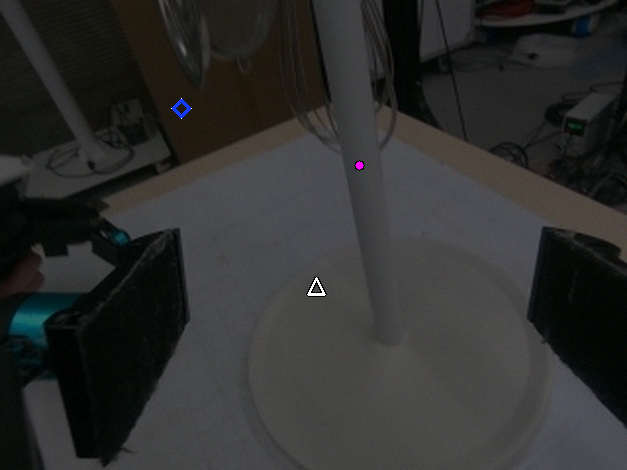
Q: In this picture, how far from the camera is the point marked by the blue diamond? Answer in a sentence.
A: Measured from the camera, the point marked by the blue diamond is 177.1 cm away.
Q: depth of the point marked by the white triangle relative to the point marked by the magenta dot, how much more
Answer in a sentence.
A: Along the optical axis, the point marked by the white triangle is offset behind the point marked by the magenta dot by 14.4 cm.
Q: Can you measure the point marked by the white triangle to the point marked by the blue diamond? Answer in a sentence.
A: distance from the point marked by the white triangle to the point marked by the blue diamond is roughly 162.5 cm
